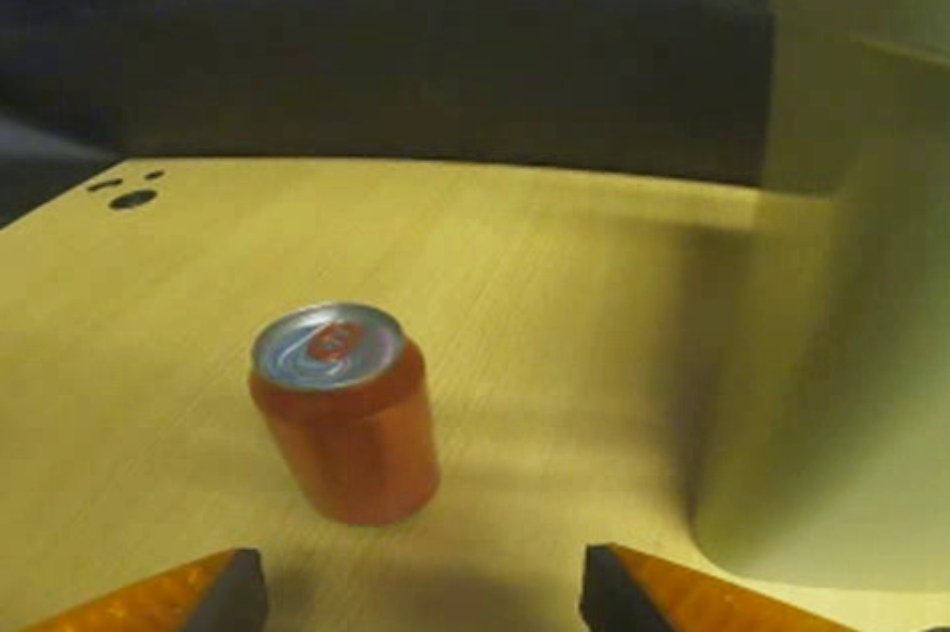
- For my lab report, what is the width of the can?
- About 0.063 m across.
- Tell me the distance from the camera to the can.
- Somewhere near 0.218 m.
